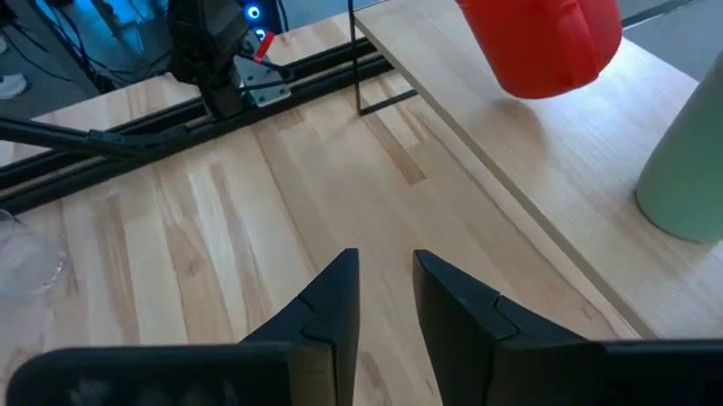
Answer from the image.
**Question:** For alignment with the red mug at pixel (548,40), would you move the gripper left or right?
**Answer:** right

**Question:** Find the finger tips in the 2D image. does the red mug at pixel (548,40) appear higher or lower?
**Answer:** higher

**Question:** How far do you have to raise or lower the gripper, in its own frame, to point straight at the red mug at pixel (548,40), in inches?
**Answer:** 2.8 in up

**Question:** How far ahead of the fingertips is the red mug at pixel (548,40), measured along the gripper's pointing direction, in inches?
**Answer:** roughly 6.3 in

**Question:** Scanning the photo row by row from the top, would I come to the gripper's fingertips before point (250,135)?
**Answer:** no

